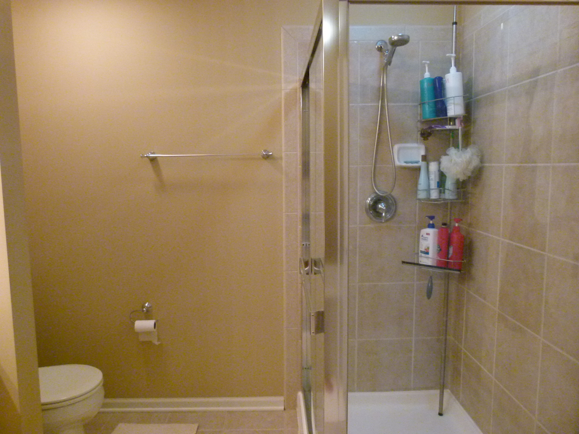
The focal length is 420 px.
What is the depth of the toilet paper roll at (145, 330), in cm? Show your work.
Edge pixels: (134, 330), (157, 330)
Real span: about 12.2 cm
Apparent span = 157 - 134 = 23 px
Depth = focal length * real span / apparent span = 420 * 12.2 / 23 = 222.8 cm
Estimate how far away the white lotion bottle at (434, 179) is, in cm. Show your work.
Edge pixels: (433, 161), (434, 198)
Real span: about 19.2 cm
Apparent span = sqrt((434 - 433)^2 + (198 - 161)^2) = 37 px
Depth = focal length * real span / apparent span = 420 * 19.2 / 37 = 217.9 cm
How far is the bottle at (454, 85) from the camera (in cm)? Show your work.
Edge pixels: (451, 53), (455, 116)
Real span: about 30.6 cm
Apparent span = sqrt((455 - 451)^2 + (116 - 53)^2) = 63 px
Depth = focal length * real span / apparent span = 420 * 30.6 / 63 = 204.0 cm
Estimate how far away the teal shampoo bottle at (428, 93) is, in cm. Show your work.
Edge pixels: (425, 60), (429, 118)
Real span: about 28.0 cm
Apparent span = sqrt((429 - 425)^2 + (118 - 60)^2) = 58 px
Depth = focal length * real span / apparent span = 420 * 28.0 / 58 = 202.8 cm
